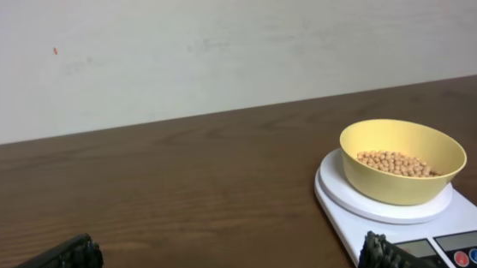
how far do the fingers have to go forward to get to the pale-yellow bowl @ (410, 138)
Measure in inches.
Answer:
about 9.0 in
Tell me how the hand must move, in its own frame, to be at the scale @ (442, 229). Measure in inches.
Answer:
right: 8.1 in; down: 4.4 in; forward: 5.5 in
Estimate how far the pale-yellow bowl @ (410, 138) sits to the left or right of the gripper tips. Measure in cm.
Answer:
right: 20.9 cm
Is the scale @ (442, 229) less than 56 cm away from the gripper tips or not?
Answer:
yes
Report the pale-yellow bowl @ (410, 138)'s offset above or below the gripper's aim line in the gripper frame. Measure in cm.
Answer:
down: 5.2 cm
